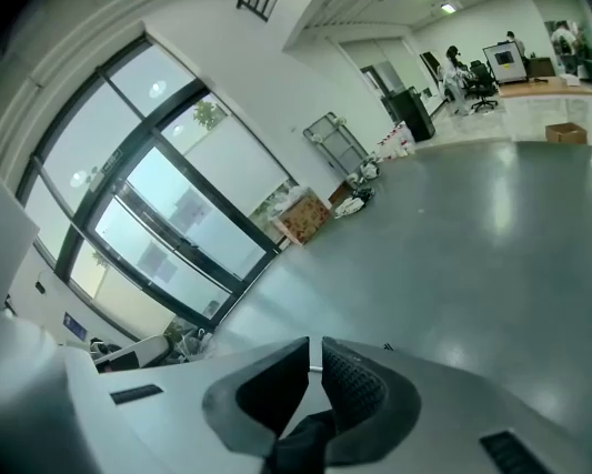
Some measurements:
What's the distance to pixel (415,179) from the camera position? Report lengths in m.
about 1.473 m
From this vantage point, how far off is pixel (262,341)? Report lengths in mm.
about 1324 mm
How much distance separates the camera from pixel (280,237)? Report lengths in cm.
about 251.4 cm
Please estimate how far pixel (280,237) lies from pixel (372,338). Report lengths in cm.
about 196.5 cm
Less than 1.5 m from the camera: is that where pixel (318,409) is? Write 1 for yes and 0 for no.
1
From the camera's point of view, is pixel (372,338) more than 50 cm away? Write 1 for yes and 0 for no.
1
